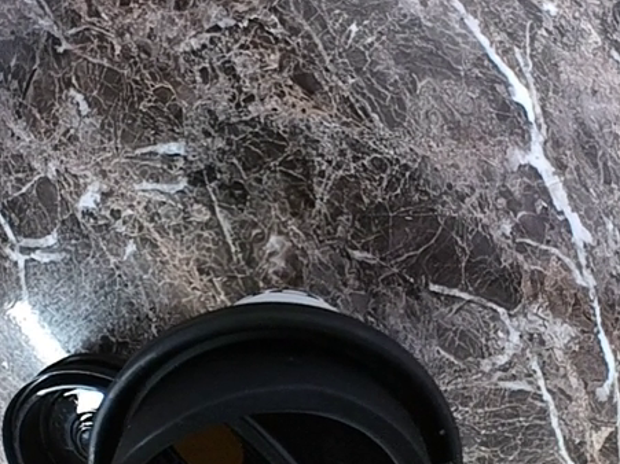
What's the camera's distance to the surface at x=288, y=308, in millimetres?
92 mm

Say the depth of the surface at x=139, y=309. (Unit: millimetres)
202 mm

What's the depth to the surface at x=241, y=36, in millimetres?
198 mm

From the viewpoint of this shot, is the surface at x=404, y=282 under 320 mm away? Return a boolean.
true

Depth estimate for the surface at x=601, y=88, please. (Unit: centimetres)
20.5 cm

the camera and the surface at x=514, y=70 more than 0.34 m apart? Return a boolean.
false

